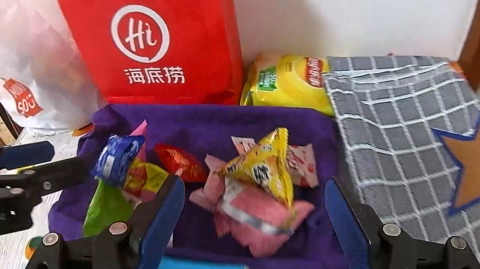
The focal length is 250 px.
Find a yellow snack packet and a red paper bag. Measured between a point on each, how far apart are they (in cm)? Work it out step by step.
Yellow snack packet: pixel (262, 165), depth ≈ 21.9 cm
Red paper bag: pixel (147, 7), depth ≈ 24.7 cm
Difference in the image plane ≈ 21.2 cm
Depth difference = 24.7 − 21.9 = 2.8 cm
Straight-line distance = √(difference in the image plane² + depth difference²) = √(21.2² + 2.8²) = 21.4 cm
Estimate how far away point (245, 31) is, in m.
0.388
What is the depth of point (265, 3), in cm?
35.4
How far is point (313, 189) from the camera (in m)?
0.261
